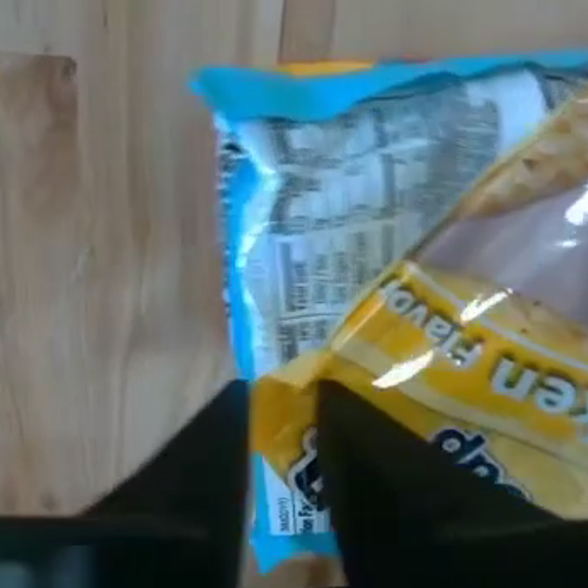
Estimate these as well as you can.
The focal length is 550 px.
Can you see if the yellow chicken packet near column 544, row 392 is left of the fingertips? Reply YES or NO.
NO
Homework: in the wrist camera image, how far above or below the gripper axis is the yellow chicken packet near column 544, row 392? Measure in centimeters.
0.8 centimeters up
